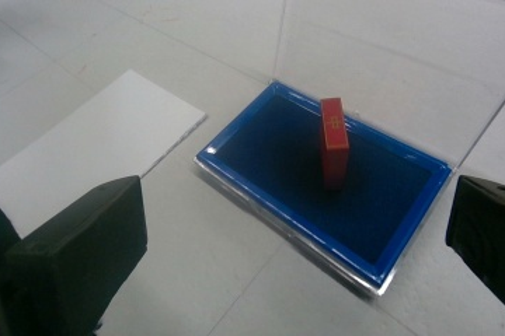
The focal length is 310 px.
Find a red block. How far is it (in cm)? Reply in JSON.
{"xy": [334, 140], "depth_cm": 14.1}
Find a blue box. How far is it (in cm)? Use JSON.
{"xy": [244, 174], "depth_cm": 18.8}
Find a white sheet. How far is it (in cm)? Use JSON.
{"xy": [90, 146], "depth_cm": 23.9}
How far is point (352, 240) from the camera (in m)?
0.159
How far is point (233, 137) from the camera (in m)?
0.204
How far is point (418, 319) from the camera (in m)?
0.150
